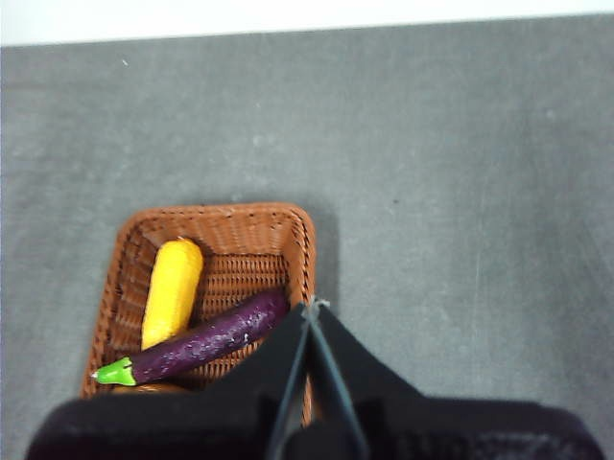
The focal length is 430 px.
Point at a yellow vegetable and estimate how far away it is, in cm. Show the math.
Location: (177, 265)
Endpoints: (159, 342), (185, 239)
Span in the image = √((185 - 159)² + (342 - 239)²) = 106 px
Real span ≈ 10.1 cm
Distance = focal length · real span / span in the image = 430 · 10.1 / 106 = 41.0 cm
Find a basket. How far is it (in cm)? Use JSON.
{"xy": [259, 244], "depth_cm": 44.8}
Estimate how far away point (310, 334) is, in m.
0.108
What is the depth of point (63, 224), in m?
0.503
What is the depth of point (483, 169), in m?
0.493
